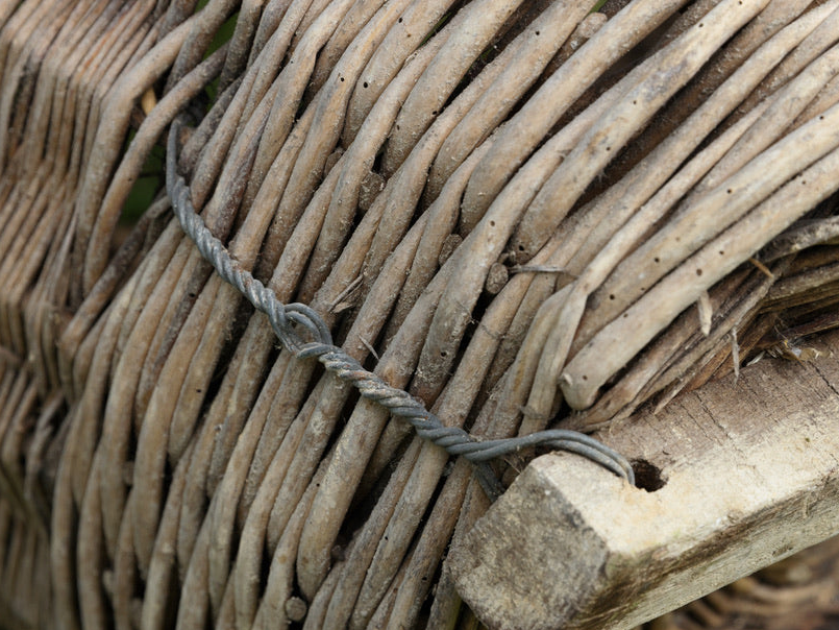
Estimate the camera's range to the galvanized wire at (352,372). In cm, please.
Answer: I'd say 36.8 centimetres.
